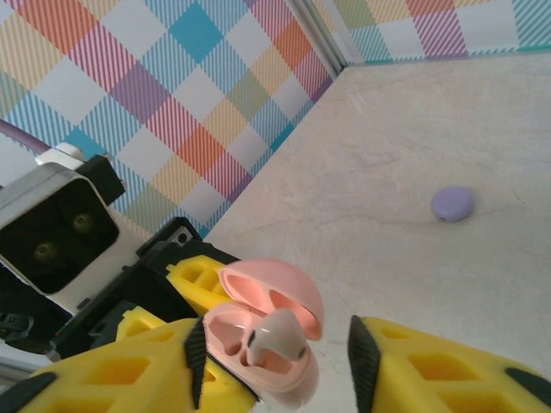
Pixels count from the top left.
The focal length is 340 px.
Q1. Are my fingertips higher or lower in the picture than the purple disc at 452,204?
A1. In the picture, the fingertips appear lower than the purple disc at 452,204.

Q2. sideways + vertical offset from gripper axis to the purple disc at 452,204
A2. It's 22.9 cm to the right and 11.4 cm down in the gripper's frame.

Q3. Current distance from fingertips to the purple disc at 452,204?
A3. Around 41.1 cm to the purple disc at 452,204.

